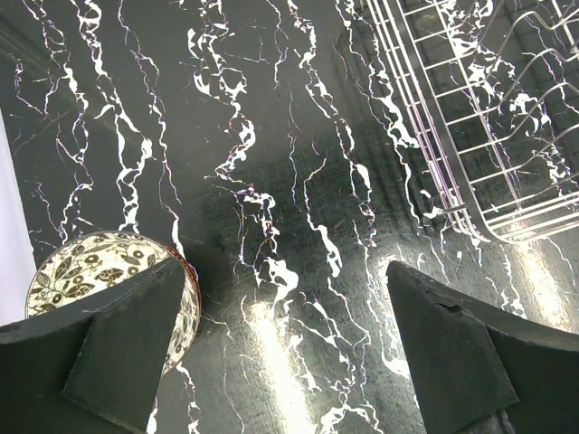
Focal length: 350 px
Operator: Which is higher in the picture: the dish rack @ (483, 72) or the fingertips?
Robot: The dish rack @ (483, 72)
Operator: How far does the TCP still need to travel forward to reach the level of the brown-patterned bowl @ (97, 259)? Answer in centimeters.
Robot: About 7.3 centimeters
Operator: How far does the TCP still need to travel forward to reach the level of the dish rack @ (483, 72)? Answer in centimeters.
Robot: About 27.3 centimeters
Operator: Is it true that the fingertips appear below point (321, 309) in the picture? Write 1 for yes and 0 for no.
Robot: 0
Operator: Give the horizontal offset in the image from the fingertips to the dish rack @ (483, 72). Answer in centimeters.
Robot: Right 20.2 centimeters
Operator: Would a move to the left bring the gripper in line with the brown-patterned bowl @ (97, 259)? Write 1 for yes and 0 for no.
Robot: 1
